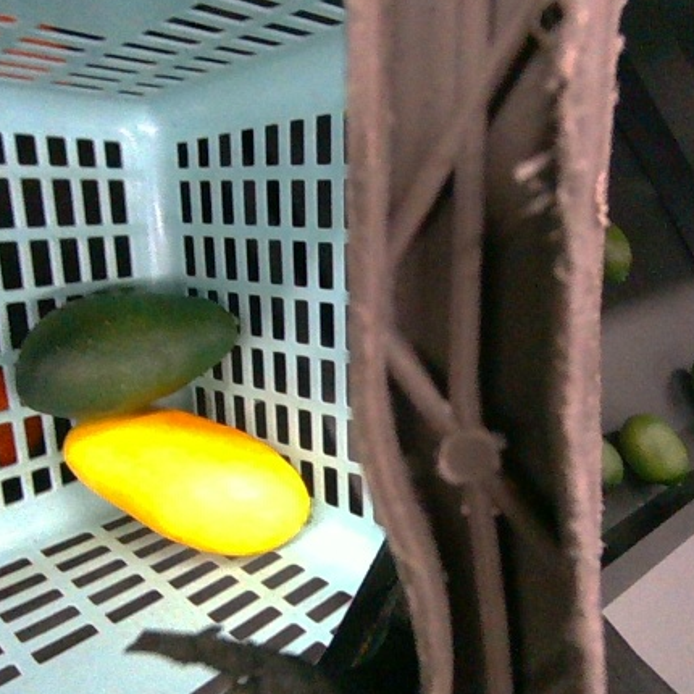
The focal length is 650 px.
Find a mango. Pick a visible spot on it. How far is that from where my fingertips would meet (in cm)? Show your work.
Where the fingertips would meet: at (457, 509), depth: about 10.2 cm
Mango: at (188, 480), depth: about 27.8 cm
Ahead = object depth - fingertip depth = 27.8 - 10.2 = 17.6 cm
Right of the fingertips: about -10.1 cm
Down from the fingertips: about 2.5 cm
Straight-line distance = sqrt(ahead^2 + right^2 + down^2) = sqrt(17.6^2 + (-10.1)^2 + 2.5^2) = 20.4 cm
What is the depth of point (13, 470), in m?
0.295
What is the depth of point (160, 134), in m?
0.301
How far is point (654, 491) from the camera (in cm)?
61.6
